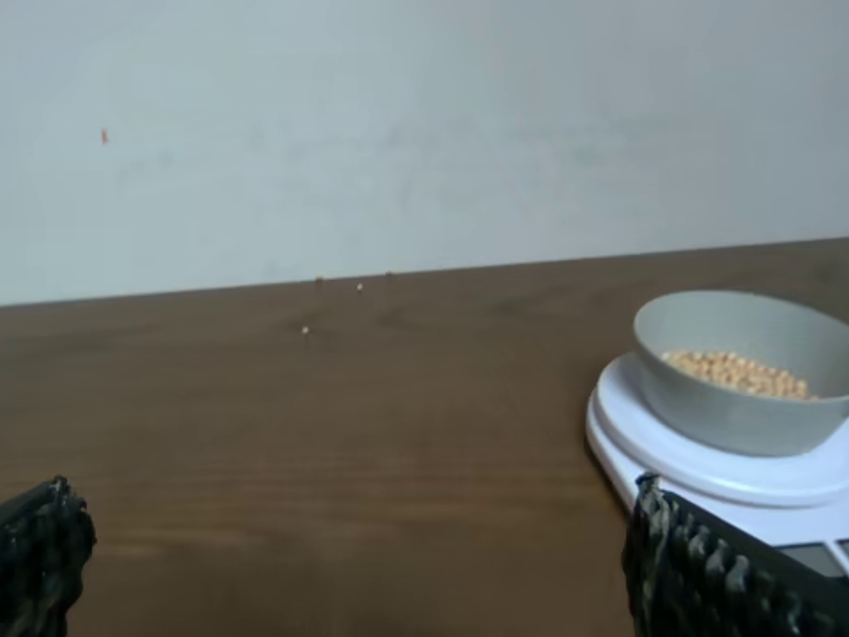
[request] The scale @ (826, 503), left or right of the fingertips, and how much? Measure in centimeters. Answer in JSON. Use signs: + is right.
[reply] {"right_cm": 23.6}
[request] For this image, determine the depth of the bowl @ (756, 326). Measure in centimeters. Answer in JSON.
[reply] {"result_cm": 35.8}
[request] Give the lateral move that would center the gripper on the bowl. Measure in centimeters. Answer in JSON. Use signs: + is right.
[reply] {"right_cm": 24.8}
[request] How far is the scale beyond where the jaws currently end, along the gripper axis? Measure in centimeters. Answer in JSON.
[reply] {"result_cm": 14.8}
